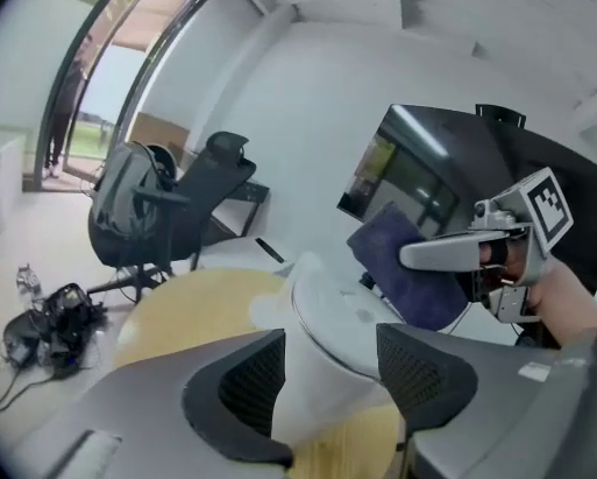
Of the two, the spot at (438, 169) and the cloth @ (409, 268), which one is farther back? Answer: Comparing how far the spot at (438, 169) and the cloth @ (409, 268) are from the camera, the farther is the spot at (438, 169).
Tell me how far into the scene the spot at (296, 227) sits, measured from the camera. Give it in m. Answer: The distance from the camera to the spot at (296, 227) is 1.331 metres.
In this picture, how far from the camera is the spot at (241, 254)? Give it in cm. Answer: The range from the camera to the spot at (241, 254) is 105.4 centimetres.
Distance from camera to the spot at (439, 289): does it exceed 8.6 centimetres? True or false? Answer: true
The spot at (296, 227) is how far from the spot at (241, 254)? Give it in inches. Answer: The estimated distance from the spot at (296, 227) to the spot at (241, 254) is 18.3 inches.
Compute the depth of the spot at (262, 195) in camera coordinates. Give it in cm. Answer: Measured from the camera, the spot at (262, 195) is 137.3 centimetres away.
